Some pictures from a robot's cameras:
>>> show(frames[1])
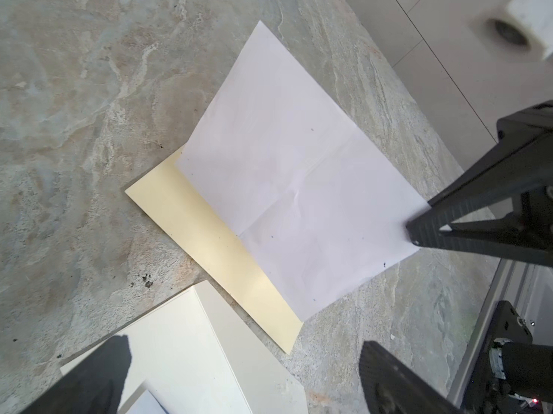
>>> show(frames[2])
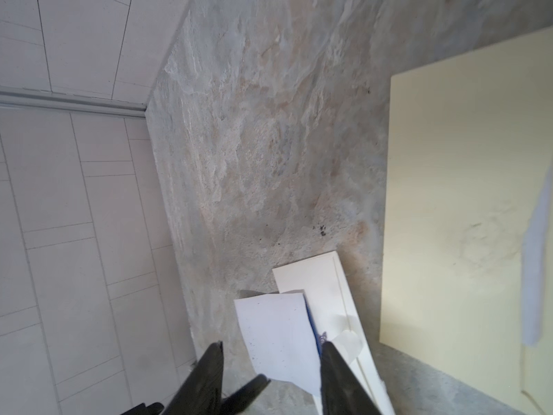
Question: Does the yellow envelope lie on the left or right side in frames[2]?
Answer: Right

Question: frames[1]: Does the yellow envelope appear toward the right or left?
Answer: Left

